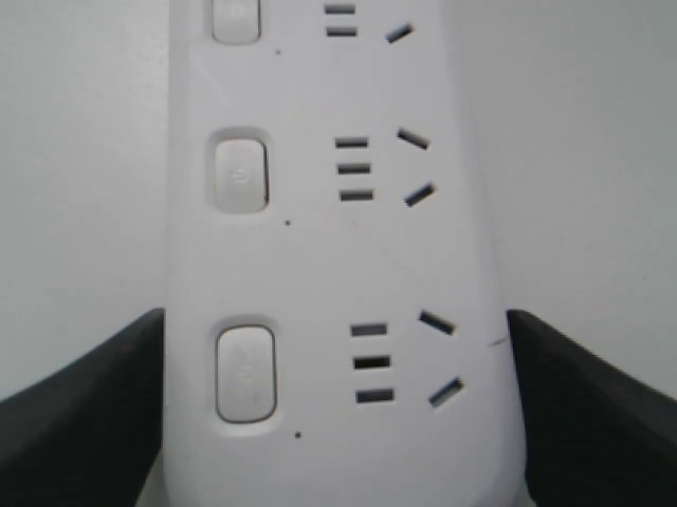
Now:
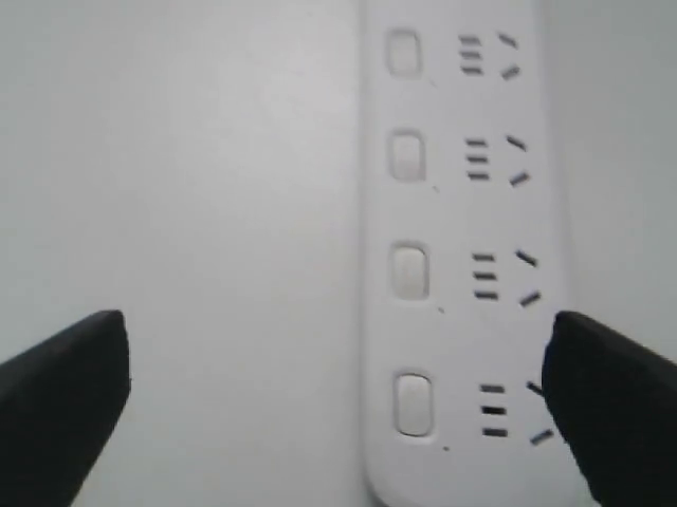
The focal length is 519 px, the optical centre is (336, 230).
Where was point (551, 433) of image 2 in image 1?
[460, 384]
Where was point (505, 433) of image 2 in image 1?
[390, 395]
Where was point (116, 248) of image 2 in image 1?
out of view
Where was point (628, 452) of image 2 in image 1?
on the gripper
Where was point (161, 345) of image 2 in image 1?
out of view
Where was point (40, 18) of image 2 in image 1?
out of view
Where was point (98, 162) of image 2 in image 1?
out of view
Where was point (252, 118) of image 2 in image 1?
out of view
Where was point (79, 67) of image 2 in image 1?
out of view
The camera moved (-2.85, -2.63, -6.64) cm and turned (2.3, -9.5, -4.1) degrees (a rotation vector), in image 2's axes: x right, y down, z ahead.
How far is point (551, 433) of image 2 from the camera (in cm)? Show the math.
In image 1: (460, 384)
Lens distortion: small
Corrected for the turn = (460, 384) rotated by (-2.3, 9.5, 4.1) degrees = (545, 428)
Shift in x = 545 - 551 = -6 px, too small to triangulate
Estimated depth ≈ 17.4 cm
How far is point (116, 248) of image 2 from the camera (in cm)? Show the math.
In image 1: out of view, so can't triangulate
Estimated depth ≈ 22.8 cm
